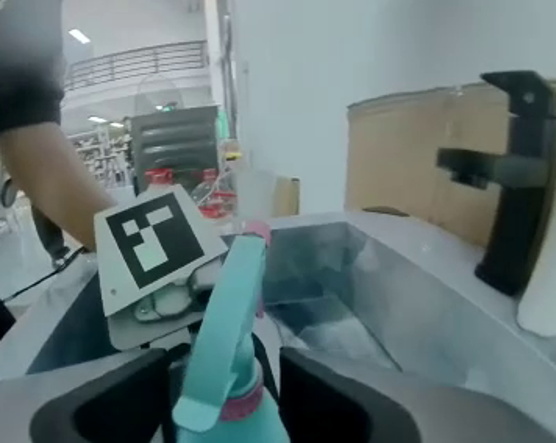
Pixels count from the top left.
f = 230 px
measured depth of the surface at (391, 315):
27.0 centimetres.
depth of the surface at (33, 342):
10.4 centimetres.
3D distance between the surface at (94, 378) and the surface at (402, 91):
54.6 centimetres.
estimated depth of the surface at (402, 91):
40.5 centimetres.
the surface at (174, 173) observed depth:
119.4 centimetres.
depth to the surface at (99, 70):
384.4 centimetres.
